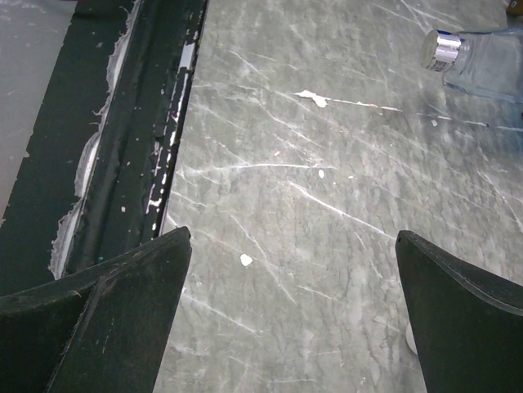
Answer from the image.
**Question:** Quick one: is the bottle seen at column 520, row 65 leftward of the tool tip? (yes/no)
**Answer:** no

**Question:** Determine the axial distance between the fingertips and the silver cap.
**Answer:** 0.216 m

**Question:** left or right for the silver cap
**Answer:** right

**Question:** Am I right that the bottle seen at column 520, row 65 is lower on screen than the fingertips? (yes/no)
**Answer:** no

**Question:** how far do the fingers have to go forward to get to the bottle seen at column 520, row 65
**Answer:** 0.210 m

